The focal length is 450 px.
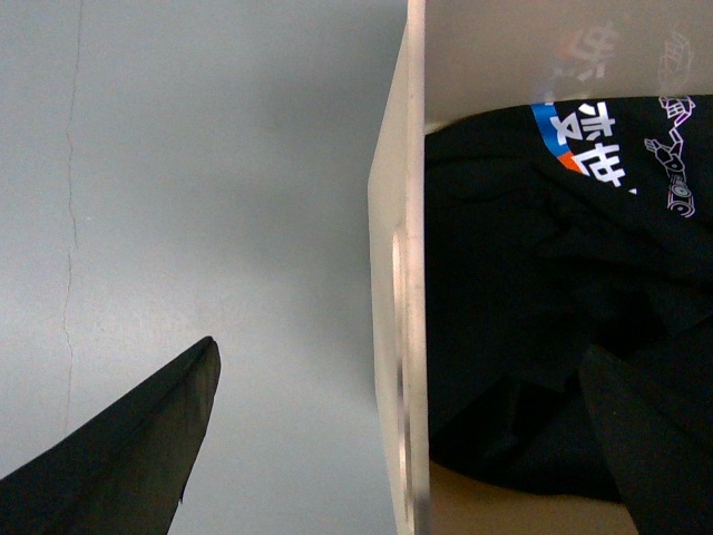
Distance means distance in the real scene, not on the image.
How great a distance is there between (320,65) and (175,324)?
20.3 cm

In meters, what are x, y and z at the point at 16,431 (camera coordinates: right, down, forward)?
(-0.232, 0.108, 0.301)

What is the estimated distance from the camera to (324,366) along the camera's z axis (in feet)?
1.017

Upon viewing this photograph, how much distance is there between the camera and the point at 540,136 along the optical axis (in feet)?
0.891

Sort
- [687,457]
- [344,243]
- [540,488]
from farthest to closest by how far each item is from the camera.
[344,243] > [540,488] > [687,457]

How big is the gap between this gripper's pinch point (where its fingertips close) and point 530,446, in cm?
19.2

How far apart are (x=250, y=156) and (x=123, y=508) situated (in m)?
0.264

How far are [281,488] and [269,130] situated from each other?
24.9 centimetres

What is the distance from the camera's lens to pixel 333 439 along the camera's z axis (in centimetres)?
31.3

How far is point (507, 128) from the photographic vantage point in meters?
0.273

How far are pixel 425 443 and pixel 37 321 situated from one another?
316mm

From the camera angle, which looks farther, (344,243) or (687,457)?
(344,243)

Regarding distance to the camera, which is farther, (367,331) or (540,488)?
(367,331)

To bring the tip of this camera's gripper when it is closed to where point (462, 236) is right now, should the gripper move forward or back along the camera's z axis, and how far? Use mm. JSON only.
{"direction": "forward", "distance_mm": 170}

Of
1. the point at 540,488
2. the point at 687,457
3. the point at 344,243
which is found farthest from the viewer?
the point at 344,243

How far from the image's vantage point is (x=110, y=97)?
29.7 cm

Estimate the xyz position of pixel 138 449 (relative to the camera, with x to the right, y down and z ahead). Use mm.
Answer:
(-35, 28, 70)

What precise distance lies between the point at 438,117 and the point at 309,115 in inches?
3.42

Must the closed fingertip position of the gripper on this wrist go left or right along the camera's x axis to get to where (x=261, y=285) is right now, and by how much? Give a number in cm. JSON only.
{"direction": "left", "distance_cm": 7.5}

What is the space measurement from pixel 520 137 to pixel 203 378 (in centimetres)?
24.6

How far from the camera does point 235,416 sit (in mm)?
309

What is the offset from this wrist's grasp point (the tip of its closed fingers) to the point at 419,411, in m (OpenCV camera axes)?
(0.001, 0.007, -0.020)

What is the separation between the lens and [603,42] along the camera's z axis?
0.707 ft

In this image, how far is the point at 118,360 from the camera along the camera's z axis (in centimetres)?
30.3

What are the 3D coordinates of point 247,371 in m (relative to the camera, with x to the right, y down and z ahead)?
(-0.075, 0.068, 0.308)

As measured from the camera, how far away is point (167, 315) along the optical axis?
303mm

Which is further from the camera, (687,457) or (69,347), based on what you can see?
(69,347)
